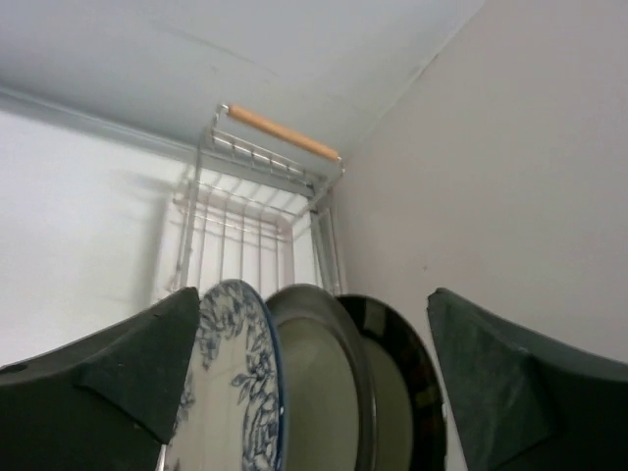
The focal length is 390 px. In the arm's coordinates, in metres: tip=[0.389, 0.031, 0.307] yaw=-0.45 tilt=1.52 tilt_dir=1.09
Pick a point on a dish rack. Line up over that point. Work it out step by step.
Dish rack: at (241, 225)
Where the gripper would land: (135, 438)
Offset right in the image ≈ 0.069 m
Offset up in the image ≈ 0.287 m
Image right, in the arm's axes = (cos(yaw), sin(yaw)) = (cos(-0.45), sin(-0.45)) = (0.900, -0.435)
Image up, in the arm's axes = (-sin(yaw), cos(yaw)) = (0.435, 0.900)
Move = offset right · image right + offset up · image up = 0.069 · (0.900, -0.435) + 0.287 · (0.435, 0.900) = (0.187, 0.228) m
Target = tip + move = (0.389, 0.031) + (0.187, 0.228) = (0.576, 0.259) m
Length of the move = √(0.187² + 0.228²) = 0.295 m
Lined up to begin with (within 0.02 m)? 0.295 ≥ 0.02, so no
